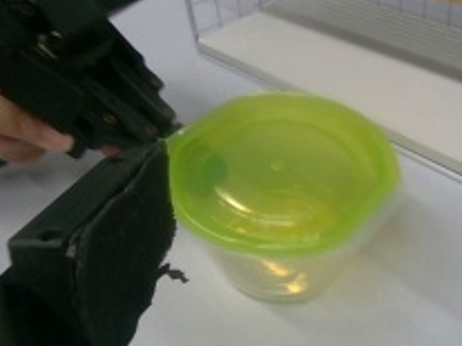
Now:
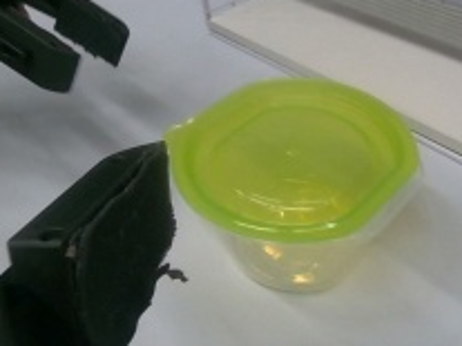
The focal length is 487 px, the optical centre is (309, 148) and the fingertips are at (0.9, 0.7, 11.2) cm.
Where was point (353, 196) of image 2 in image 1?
[337, 208]
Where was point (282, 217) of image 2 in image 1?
[267, 229]
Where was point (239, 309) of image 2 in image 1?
[226, 319]
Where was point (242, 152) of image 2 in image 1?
[228, 166]
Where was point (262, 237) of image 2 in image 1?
[248, 249]
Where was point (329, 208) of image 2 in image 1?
[313, 220]
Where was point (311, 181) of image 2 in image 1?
[295, 194]
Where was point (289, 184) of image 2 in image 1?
[274, 197]
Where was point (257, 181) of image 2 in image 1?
[243, 195]
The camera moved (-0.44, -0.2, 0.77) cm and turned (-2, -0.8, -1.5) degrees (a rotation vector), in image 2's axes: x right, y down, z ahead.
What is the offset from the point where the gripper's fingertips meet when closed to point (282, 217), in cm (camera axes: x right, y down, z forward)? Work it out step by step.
Match in image 1: (267, 229)
Lens distortion: small
With the camera's turn undone = (267, 229) rotated by (2, 0.8, 1.5) degrees = (272, 211)
Disparity in x = 272 - 282 = -10 px
Pixels from centre = 272 - 309 = -37 px
Depth = (focal length * move right - pixels from centre * move ahead) / disparity = (487 * (-0.44) - (-37) * 0.77) / (-10) = (-214.28 - (-28.49)) / (-10) = -185.79 / (-10) = 18.6 cm
Right of the camera = (x - centre x) * depth / focal length = (282 - 309) * 18.6 / 487 = -1.0 cm
Down from the camera = (y - centre y) * depth / focal length = (217 - 148) * 18.6 / 487 = 2.6 cm
Offset = (right, down, depth) - fingertips = (-1.0, 2.6, 18.6) - (0.9, 0.7, 11.2) = (-1.9, 1.9, 7.4) cm
If I closed now, would that point be between the fingertips? no
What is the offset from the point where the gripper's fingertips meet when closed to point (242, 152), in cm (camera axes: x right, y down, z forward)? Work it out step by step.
Match in image 1: (228, 166)
Lens distortion: small
With the camera's turn undone = (228, 166) rotated by (2, 0.8, 1.5) degrees = (235, 147)
Disparity in x = 235 - 242 = -7 px, too small to triangulate
Depth by eye ≈ 22.1 cm
Right of the camera = (x - centre x) * depth / focal length = (242 - 309) * 22.1 / 487 = -3.0 cm
Down from the camera = (y - centre y) * depth / focal length = (152 - 148) * 22.1 / 487 = 0.2 cm
Offset = (right, down, depth) - fingertips = (-3.0, 0.2, 22.1) - (0.9, 0.7, 11.2) = (-3.9, -0.5, 10.9) cm
If I closed now, would that point be between the fingertips? no
